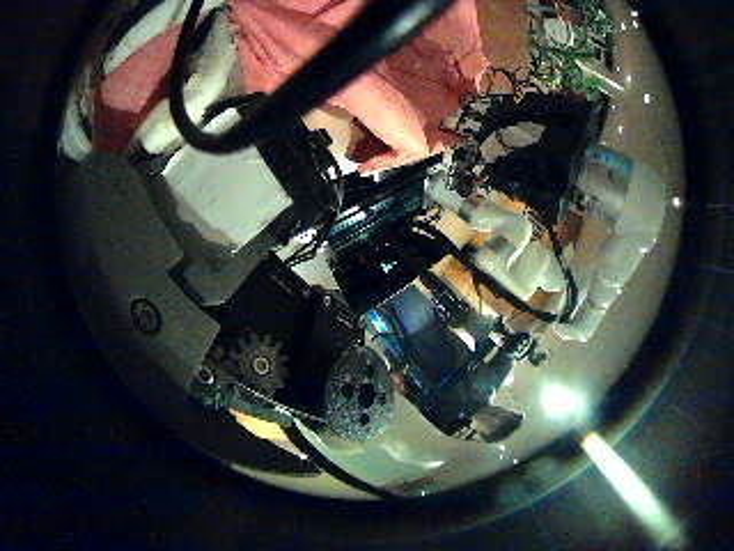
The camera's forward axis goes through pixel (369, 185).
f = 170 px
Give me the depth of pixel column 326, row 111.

0.221 m

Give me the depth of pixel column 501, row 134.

0.166 m

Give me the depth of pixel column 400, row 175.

0.471 m

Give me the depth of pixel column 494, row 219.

0.380 m

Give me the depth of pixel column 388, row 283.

0.439 m

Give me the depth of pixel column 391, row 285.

0.427 m

